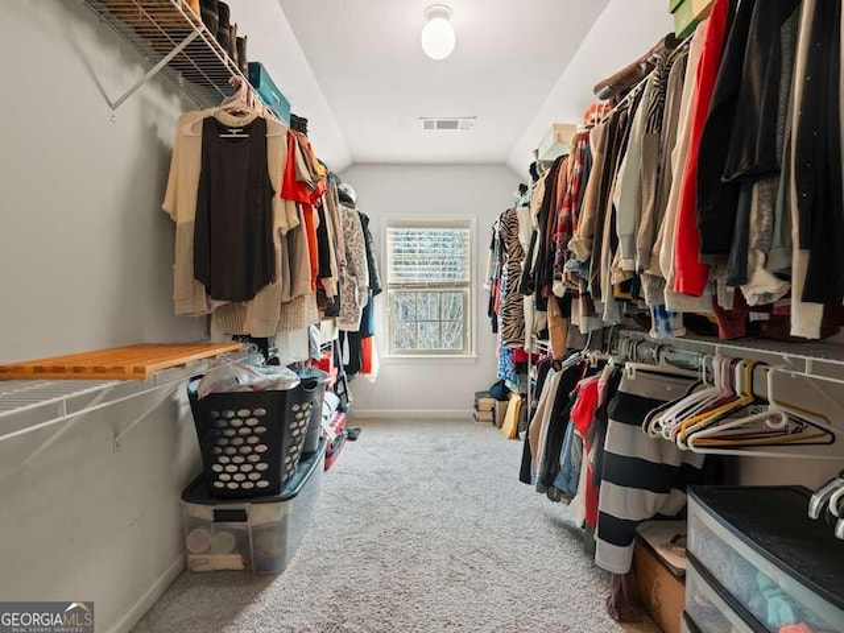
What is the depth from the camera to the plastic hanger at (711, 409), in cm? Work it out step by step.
Edge pixels: (756, 361), (687, 447)
Physical size across the line of sight: about 29.9 cm
Size in pixels = sqrt((756 - 687)^2 + (447 - 361)^2) = 110 px
Focal length: about 410 px
Distance = focal length * physical size / size in pixels = 410 * 29.9 / 110 = 111.4 cm
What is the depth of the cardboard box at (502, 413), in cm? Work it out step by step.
Edge pixels: (505, 400), (499, 429)
Physical size across the line of sight: about 26.3 cm
Size in pixels = sqrt((505 - 499)^2 + (429 - 400)^2) = 30 px
Distance = focal length * physical size / size in pixels = 410 * 26.3 / 30 = 359.4 cm
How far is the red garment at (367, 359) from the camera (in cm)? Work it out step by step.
Edge pixels: (368, 336), (368, 377)
Physical size across the line of sight: about 35.9 cm
Size in pixels = 377 - 336 = 41 px
Distance = focal length * physical size / size in pixels = 410 * 35.9 / 41 = 359.0 cm
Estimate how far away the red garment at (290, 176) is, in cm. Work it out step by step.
Edge pixels: (294, 132), (291, 201)
Physical size across the line of sight: about 25.3 cm
Size in pixels = sqrt((294 - 291)^2 + (201 - 132)^2) = 69 px
Distance = focal length * physical size / size in pixels = 410 * 25.3 / 69 = 150.3 cm
